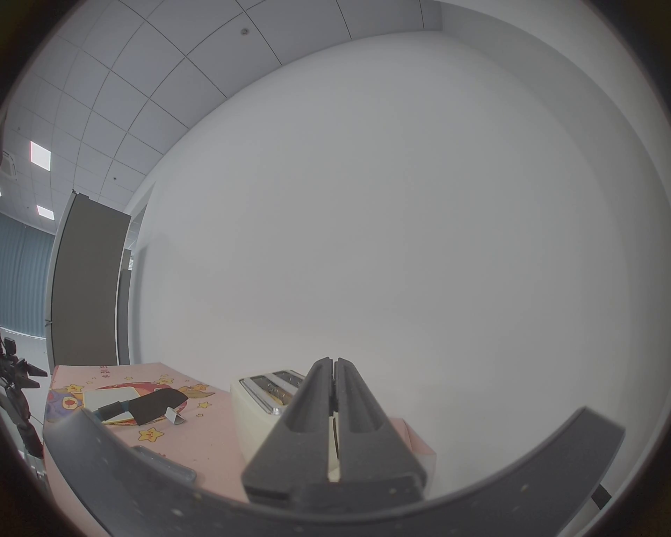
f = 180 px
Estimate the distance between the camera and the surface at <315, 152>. 56.3 cm.
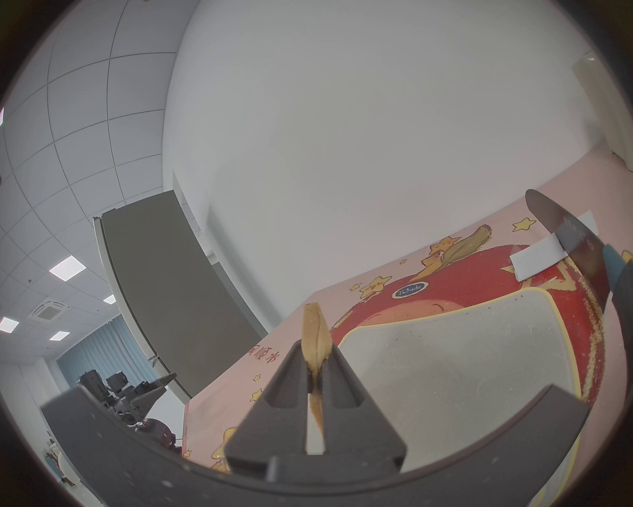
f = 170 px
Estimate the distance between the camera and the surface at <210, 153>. 77.4 cm.
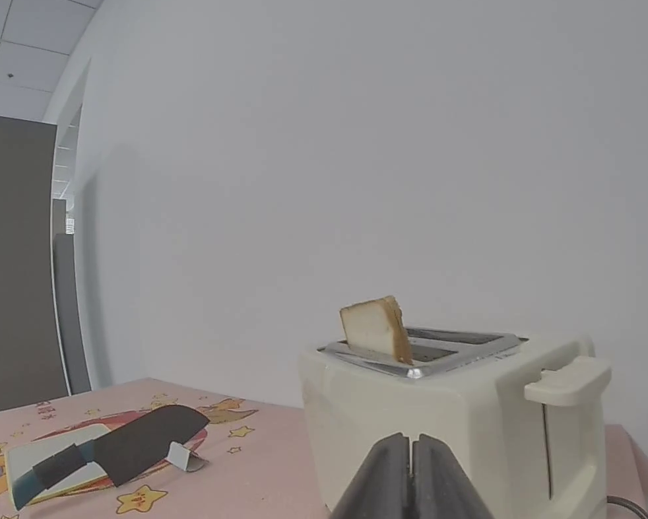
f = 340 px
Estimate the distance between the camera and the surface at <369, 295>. 49.0 cm.
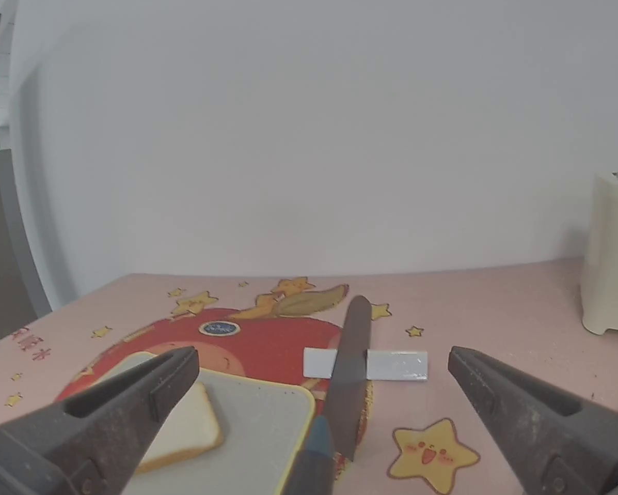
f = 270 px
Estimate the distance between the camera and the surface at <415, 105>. 34.4 cm.
